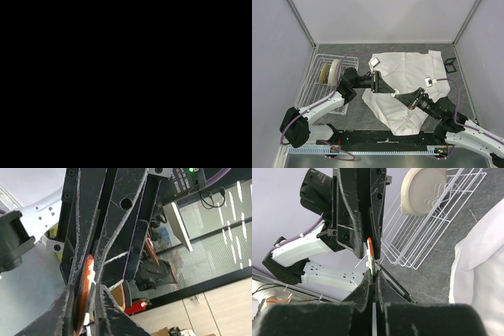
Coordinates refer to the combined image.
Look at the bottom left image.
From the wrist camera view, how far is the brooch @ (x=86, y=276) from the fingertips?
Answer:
0.6 centimeters.
